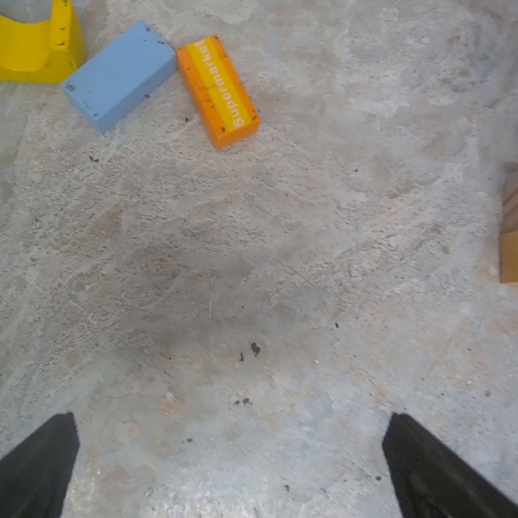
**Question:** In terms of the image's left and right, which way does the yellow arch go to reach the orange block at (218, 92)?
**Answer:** right

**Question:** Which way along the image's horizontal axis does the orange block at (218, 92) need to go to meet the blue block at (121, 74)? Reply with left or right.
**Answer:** left

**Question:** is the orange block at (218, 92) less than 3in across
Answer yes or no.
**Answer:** yes

